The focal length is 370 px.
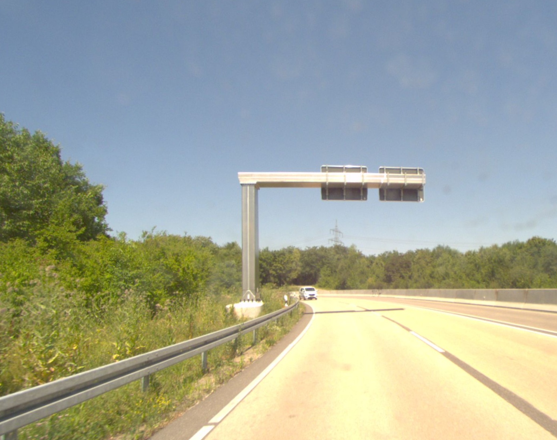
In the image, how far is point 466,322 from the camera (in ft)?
45.0

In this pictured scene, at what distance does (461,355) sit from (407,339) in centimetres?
290

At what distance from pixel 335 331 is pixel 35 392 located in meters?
9.68

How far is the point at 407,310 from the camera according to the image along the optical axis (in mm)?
22120

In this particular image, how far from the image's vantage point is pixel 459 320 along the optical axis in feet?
48.2

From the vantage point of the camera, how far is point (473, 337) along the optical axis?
31.8 ft

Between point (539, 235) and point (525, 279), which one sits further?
point (539, 235)

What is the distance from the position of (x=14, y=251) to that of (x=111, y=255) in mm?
3353

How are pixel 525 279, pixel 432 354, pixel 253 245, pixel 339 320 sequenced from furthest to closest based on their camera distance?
pixel 525 279
pixel 253 245
pixel 339 320
pixel 432 354

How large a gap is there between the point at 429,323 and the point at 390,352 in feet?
22.5

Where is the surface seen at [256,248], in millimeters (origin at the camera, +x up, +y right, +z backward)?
(-1522, -983, -20306)

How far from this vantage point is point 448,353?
7795mm

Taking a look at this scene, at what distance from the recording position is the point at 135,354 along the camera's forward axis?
8.28 metres

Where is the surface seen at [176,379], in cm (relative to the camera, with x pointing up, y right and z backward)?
(-295, -183, -698)

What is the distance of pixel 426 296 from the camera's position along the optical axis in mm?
35257

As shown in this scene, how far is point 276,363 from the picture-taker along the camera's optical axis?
820 centimetres

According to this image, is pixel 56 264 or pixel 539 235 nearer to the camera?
pixel 56 264

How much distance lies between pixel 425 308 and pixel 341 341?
14308 millimetres

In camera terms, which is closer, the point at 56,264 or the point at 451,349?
the point at 451,349

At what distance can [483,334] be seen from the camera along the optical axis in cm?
1010

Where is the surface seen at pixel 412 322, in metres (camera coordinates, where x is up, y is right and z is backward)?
(-4.45, 5.96, -15.06)

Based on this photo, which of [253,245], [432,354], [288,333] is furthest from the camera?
[253,245]

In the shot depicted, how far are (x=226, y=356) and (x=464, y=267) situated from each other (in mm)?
68748
